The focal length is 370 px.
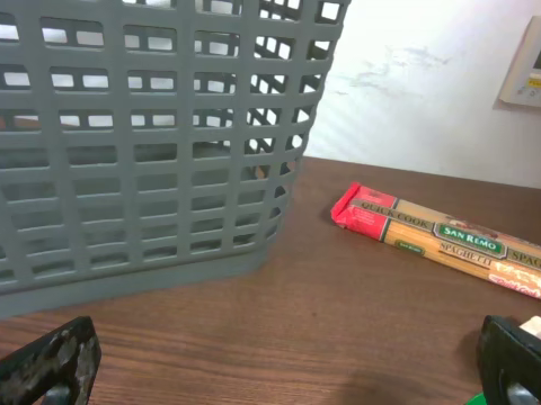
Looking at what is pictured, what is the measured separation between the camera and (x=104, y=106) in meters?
0.206

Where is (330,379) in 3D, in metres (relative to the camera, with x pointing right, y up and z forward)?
(0.046, -0.133, 0.272)

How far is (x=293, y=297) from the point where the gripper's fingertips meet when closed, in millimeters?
253

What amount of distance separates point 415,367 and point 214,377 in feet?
0.520

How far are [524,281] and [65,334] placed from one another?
429 mm

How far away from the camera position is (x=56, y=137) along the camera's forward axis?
20.9 centimetres

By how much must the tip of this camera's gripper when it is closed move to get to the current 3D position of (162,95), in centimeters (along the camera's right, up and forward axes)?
(-6.7, 9.6, 11.8)

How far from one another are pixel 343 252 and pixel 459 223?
0.488 feet

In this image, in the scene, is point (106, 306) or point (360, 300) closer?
point (106, 306)

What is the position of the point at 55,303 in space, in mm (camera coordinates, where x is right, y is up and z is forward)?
(-169, -80, 297)

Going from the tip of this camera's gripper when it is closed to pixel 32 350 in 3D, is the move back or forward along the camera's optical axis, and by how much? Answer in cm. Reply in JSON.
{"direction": "back", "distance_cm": 2.1}

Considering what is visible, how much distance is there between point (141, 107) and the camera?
0.700 ft

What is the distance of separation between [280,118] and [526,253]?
0.327 m

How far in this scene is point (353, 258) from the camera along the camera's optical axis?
15.76 inches

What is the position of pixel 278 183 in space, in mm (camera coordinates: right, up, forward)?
(7, 15, 295)

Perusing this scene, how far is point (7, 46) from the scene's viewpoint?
175 mm

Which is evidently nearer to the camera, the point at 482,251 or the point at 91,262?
the point at 91,262

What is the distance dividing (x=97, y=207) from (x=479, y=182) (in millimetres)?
610

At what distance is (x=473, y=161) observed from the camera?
2.012 feet

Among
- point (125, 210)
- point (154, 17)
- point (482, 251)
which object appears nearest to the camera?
point (154, 17)

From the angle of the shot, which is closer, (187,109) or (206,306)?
(187,109)

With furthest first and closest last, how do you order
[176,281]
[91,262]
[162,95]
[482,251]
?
[482,251] → [176,281] → [91,262] → [162,95]

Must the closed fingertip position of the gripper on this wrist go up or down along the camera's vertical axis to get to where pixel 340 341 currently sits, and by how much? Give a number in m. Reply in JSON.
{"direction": "down", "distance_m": 0.082}

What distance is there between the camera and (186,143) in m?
0.239

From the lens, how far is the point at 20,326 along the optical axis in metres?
0.285

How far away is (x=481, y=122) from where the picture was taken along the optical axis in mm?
576

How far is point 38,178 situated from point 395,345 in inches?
11.38
